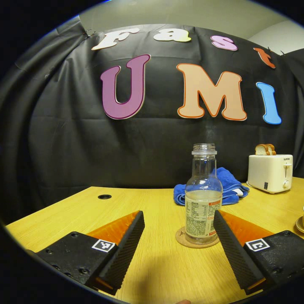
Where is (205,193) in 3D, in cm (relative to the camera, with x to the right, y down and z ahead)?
(6.8, 6.4, 16.0)

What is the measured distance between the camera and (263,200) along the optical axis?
283mm

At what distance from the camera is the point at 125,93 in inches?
19.11

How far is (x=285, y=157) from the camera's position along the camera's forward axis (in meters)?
0.280

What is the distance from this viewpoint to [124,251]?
0.246 ft

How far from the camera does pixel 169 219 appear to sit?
28.0 centimetres

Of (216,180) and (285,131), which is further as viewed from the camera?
(285,131)

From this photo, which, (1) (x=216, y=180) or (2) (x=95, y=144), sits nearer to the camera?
(1) (x=216, y=180)

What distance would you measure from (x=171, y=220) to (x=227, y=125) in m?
0.466

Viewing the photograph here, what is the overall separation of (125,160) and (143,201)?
0.687ft

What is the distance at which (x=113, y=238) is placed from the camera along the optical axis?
3.45 inches

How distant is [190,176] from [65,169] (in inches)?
22.84

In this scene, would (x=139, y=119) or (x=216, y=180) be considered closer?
(x=216, y=180)

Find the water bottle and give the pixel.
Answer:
[203, 195]

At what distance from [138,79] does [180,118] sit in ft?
0.763

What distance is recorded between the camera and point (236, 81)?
0.463 meters

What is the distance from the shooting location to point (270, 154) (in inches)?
14.12

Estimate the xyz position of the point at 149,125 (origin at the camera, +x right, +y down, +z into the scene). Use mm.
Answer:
(-11, -113, 514)
